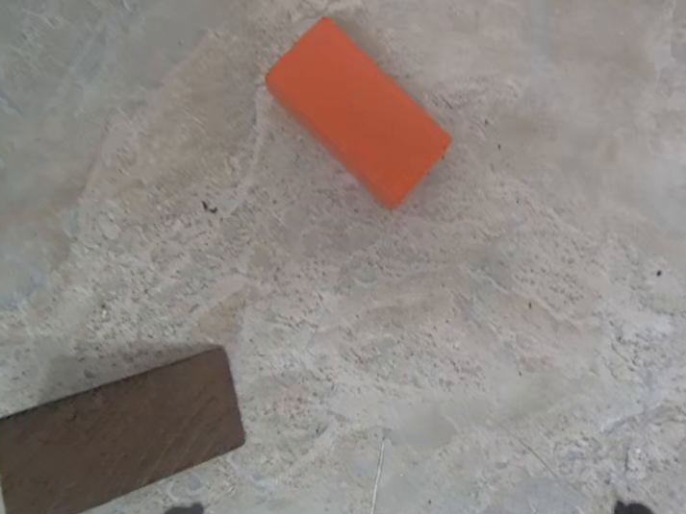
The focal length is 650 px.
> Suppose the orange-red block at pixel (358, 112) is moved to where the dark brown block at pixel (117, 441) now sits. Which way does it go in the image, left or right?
left
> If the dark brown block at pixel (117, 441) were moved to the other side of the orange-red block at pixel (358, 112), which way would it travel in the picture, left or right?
right
